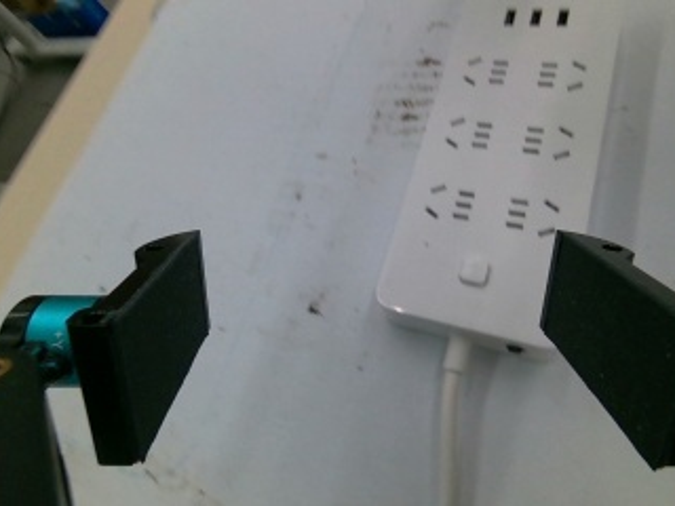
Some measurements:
What's the distance from my viewpoint to the point at (574,359)? [inches] Just the number. 3.9
Check which of the point at (667,32) and the point at (224,106) is farther from the camera. point at (224,106)
At what distance from the camera does the point at (323,64) appear? [inches] Just the number. 13.0
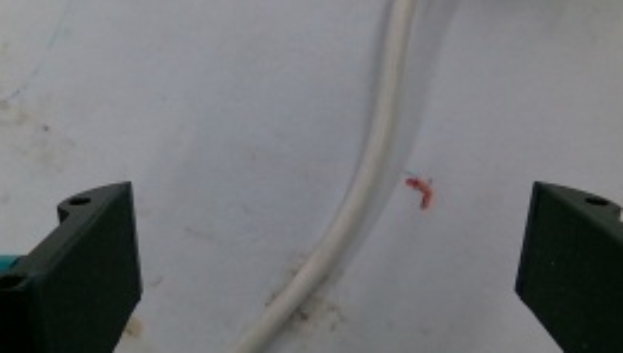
What's the distance from my viewpoint to the point at (569,184)? [inches] Just the number. 6.6
At what distance from the camera does the point at (36,220) appear? [inches] Just the number. 7.3
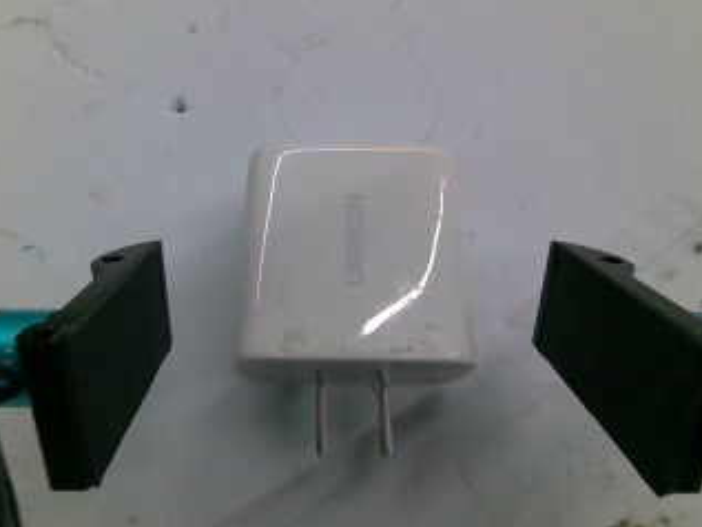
What's the distance from my viewpoint to the point at (634,32)? [inches] Just the number. 6.4
At what distance from the camera does the point at (271,173) appear? [inches] Just the number. 3.9
